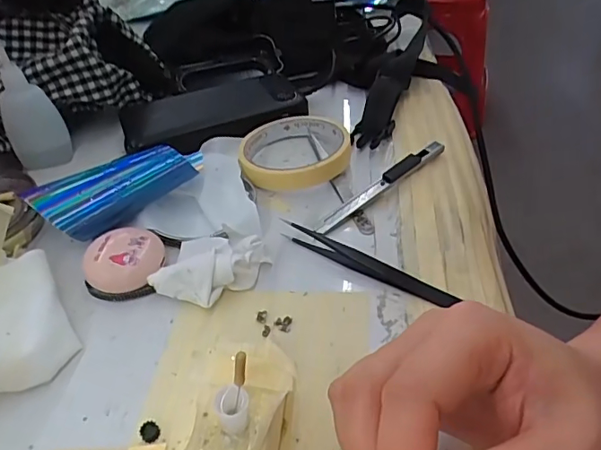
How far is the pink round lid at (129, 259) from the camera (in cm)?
31.7
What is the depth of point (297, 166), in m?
0.394
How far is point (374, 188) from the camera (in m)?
0.363
